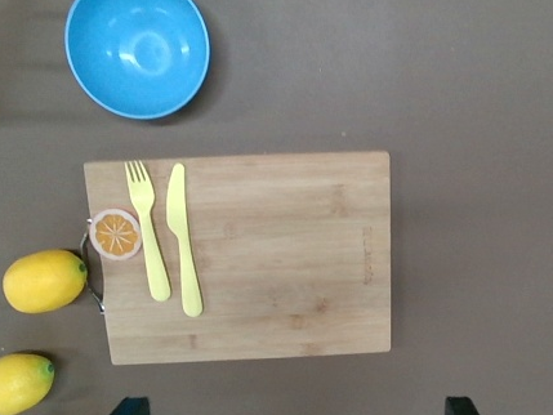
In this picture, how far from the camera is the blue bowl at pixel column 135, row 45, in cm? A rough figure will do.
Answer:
Maybe 53 centimeters.
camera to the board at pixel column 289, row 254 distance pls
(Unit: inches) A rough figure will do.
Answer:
The board at pixel column 289, row 254 sits about 22 inches away.
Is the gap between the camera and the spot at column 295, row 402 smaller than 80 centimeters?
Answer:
Yes
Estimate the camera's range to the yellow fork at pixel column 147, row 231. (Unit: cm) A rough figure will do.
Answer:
About 56 centimeters from the camera.
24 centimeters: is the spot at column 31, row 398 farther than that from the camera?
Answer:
Yes
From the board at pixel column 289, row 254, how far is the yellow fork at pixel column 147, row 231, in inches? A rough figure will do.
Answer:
My estimate is 6 inches.
